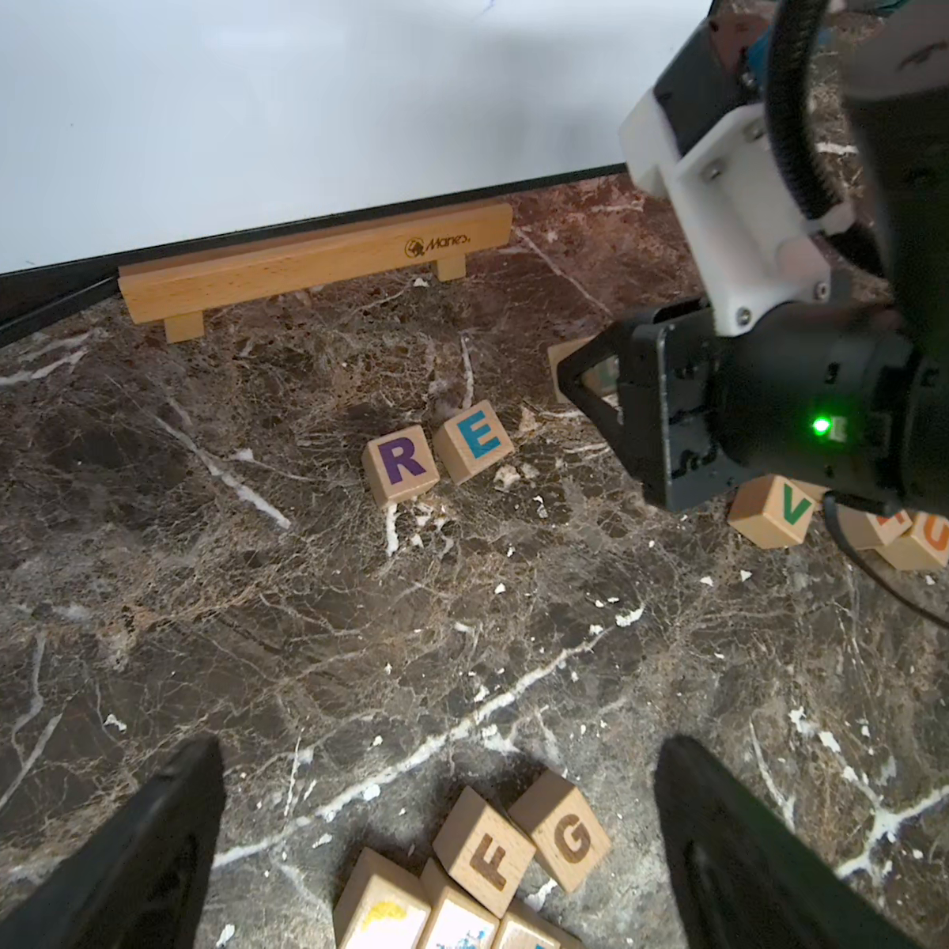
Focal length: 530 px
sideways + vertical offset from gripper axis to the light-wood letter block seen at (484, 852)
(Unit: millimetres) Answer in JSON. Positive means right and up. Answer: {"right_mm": 23, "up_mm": -157}
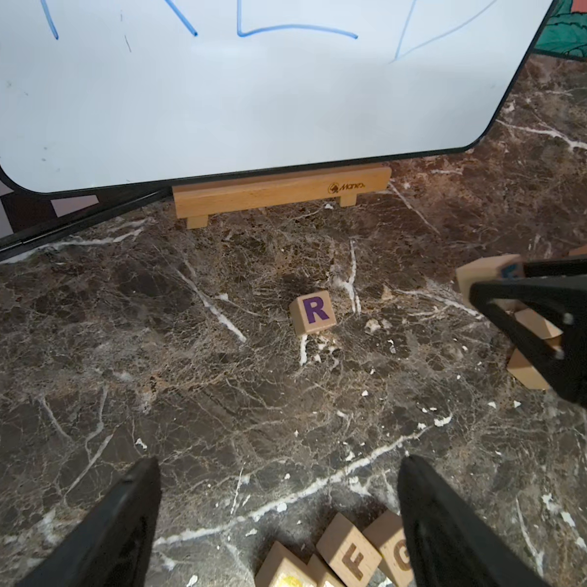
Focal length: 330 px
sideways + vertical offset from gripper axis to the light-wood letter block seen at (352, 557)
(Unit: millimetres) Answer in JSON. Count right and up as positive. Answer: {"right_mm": 55, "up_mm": -178}
